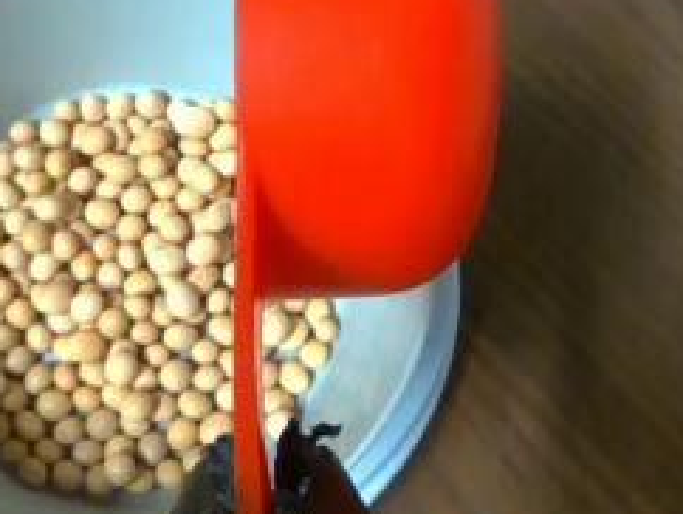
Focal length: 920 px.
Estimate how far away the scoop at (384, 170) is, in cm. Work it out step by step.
True span: about 2.8 cm
Endpoints: (238, 170), (489, 170)
Span in pixels = 489 - 238 = 251 px
Distance = focal length * true span / span in pixels = 920 * 2.8 / 251 = 10.3 cm
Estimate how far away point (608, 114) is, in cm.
27.0
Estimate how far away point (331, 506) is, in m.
0.077
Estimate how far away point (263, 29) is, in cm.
9.7
